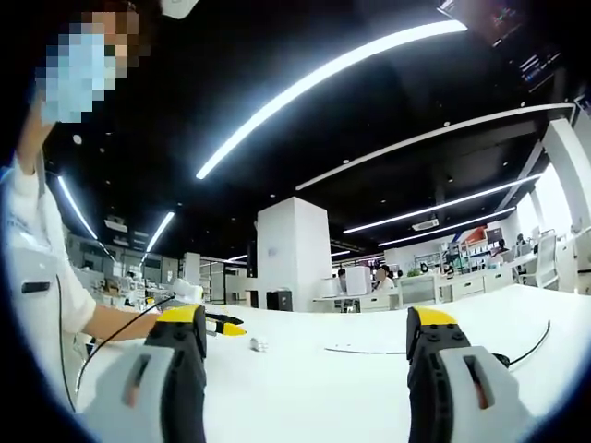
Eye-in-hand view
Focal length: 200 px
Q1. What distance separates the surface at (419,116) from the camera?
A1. 201.0 centimeters

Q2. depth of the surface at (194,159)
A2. 252.9 centimeters

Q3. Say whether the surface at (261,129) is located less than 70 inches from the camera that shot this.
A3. No

